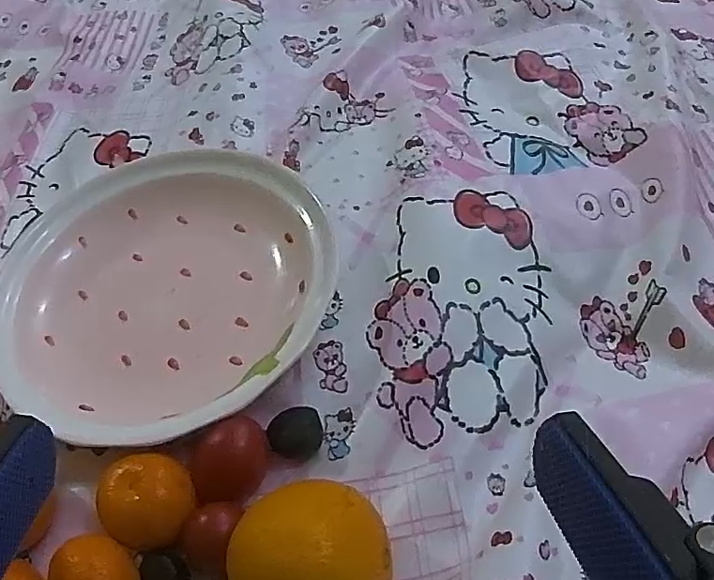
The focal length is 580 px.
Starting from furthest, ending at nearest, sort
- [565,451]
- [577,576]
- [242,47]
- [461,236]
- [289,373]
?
[242,47] → [461,236] → [289,373] → [577,576] → [565,451]

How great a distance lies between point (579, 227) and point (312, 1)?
1.158ft

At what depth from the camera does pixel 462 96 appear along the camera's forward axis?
384mm

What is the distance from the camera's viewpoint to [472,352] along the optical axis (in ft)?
0.849

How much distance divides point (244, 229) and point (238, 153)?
0.159 feet

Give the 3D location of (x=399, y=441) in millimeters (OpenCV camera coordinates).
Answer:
(19, 64, 240)

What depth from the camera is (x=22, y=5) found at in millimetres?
463

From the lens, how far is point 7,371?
0.253 meters

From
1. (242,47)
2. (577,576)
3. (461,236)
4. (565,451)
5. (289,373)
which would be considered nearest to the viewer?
(565,451)

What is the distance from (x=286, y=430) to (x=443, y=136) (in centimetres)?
20.9

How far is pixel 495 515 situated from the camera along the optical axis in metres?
0.212

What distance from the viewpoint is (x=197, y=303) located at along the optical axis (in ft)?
1.008

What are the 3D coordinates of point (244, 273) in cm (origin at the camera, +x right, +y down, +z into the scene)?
(-6.2, -0.9, 31.6)

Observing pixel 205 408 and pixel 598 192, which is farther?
pixel 598 192

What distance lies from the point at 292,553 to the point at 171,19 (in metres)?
0.503

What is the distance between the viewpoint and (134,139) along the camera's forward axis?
39.5 centimetres

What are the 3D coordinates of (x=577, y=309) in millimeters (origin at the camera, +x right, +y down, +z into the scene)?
(112, 11, 279)

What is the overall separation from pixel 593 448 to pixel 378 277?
0.685 feet

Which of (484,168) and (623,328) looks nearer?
(623,328)

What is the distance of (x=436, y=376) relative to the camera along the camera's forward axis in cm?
25.4

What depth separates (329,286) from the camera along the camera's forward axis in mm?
274

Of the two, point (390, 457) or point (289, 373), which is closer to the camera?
point (390, 457)

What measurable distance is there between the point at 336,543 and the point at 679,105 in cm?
32.6
